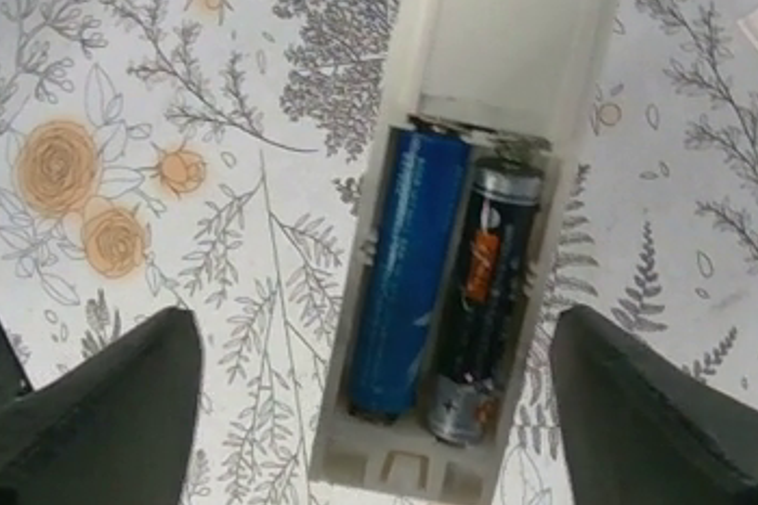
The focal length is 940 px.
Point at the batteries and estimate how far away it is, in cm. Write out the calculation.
Position in the image: (408, 263)
Endpoints: (373, 419), (438, 134)
Span in pixels = √((438 − 373)² + (419 − 134)²) = 292 px
Real span ≈ 4.3 cm
Depth = focal length × real span ÷ span in pixels = 940 × 4.3 ÷ 292 = 13.8 cm
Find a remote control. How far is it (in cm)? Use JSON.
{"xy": [488, 29], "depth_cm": 12.6}
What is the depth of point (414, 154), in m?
0.13
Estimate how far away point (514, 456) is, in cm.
31.5
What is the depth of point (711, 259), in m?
0.30
